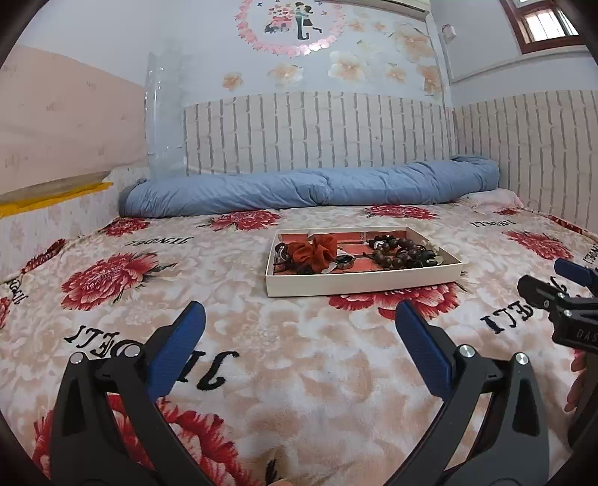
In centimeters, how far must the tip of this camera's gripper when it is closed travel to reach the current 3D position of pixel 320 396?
11.2

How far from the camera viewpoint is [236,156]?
127.8cm

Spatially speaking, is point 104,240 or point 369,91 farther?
point 369,91

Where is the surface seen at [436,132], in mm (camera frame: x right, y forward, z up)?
(952, 1269, 732)

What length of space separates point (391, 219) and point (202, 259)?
571 mm

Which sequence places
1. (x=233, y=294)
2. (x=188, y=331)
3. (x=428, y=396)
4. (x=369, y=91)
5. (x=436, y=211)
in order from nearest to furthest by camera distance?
(x=188, y=331) → (x=428, y=396) → (x=233, y=294) → (x=436, y=211) → (x=369, y=91)

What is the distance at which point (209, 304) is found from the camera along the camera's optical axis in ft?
1.014

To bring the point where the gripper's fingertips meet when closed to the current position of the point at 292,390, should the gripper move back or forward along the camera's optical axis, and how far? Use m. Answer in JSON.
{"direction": "forward", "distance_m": 0.044}

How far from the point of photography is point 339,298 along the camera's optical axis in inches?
12.76

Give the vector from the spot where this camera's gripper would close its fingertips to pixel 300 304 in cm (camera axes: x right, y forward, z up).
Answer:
(0.3, 18.3, -5.8)

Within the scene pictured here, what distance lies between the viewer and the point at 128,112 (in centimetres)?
87.0

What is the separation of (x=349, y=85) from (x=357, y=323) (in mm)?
1401

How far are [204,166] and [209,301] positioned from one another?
1.186 m

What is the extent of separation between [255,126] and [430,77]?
127.9 cm

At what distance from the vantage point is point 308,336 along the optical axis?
251mm

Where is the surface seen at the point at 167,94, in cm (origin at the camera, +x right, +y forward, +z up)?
(-83.9, 108.6, 92.0)

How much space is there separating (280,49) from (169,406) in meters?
1.612

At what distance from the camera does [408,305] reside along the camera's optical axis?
3.95 inches

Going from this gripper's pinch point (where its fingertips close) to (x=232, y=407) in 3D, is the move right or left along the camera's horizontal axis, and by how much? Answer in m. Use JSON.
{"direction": "left", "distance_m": 0.057}

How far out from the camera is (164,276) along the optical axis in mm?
387

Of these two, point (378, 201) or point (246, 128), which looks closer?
point (378, 201)

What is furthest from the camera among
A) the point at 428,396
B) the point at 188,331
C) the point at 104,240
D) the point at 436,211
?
the point at 436,211

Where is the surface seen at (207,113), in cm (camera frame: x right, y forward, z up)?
(-55.5, 117.8, 75.6)

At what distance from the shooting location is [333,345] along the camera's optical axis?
0.235 metres

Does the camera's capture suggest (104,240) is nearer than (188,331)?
No

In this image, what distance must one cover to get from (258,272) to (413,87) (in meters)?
1.566

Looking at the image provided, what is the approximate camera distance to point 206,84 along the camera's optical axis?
3.660 feet
